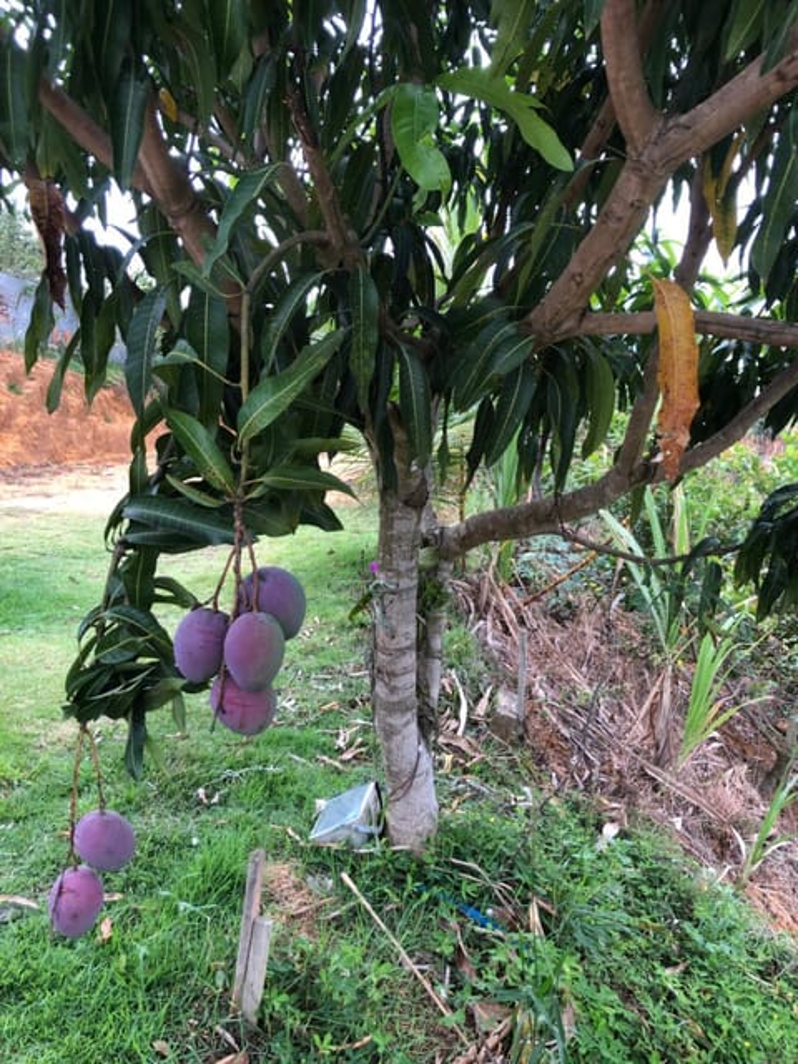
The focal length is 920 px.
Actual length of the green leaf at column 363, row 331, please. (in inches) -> 8.4 in
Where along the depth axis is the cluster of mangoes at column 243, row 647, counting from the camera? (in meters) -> 1.187 m
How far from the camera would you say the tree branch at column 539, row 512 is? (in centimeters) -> 210.2 cm
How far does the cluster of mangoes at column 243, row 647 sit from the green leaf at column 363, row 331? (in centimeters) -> 50.9 cm
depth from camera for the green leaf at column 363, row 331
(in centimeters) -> 137.4 cm
